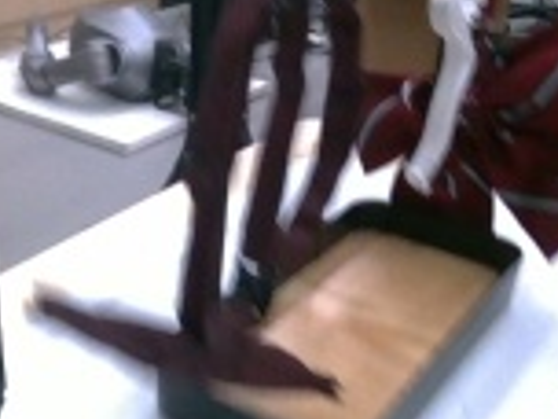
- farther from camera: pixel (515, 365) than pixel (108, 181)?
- No.
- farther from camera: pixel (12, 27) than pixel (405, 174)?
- Yes.
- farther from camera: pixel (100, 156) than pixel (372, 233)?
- Yes.
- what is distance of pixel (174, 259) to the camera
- Around 45.1 centimeters.
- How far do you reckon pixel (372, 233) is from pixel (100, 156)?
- Around 177.8 centimeters.
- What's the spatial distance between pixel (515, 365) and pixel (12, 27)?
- Around 287.8 centimeters.
